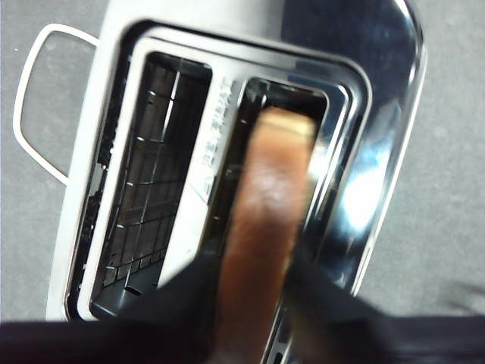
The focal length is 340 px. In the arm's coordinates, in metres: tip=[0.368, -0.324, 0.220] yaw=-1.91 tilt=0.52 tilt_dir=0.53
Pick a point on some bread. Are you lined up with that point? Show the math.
Bread: at (261, 228)
Going straight down, the gripper lands at: (267, 241)
Gap right in the picture ~ 0.018 m
Gap up in the picture ~ 0.015 m
Picture right, in the arm's axes = (cos(yaw), sin(yaw)) = (cos(-1.91), sin(-1.91)) = (-0.333, -0.943)
Picture up, in the arm's axes = (-sin(yaw), cos(yaw)) = (0.943, -0.333)
Move = gap right * picture right + gap up * picture up = 0.018 * (-0.333, -0.943) + 0.015 * (0.943, -0.333) = (0.008, -0.022) m
Target = tip + move = (0.368, -0.324) + (0.008, -0.022) = (0.376, -0.346) m
Distance to move = sqrt(0.008**2 + (-0.022)**2) = 0.023 m
Lined up (within 0.02 m)? 0.023 >= 0.02, so no
